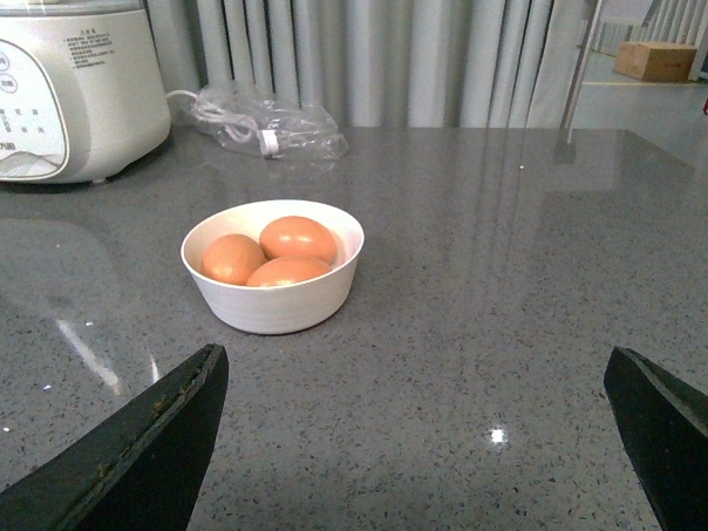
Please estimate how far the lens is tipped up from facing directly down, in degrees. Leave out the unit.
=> 58
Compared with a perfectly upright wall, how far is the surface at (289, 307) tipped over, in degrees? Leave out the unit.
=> 15
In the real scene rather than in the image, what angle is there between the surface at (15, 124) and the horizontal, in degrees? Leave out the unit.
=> 88
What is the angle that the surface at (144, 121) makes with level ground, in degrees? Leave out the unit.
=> 88
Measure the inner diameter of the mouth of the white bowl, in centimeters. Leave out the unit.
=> 11.1
